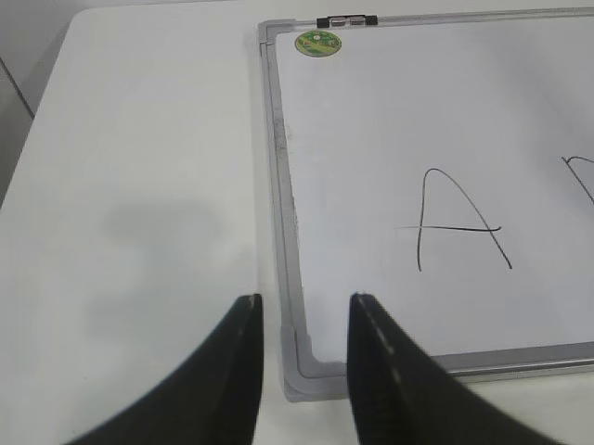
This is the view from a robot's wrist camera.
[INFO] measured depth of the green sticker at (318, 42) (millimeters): 607
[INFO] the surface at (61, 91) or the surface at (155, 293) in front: surface at (155, 293)
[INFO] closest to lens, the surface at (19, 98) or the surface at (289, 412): surface at (289, 412)
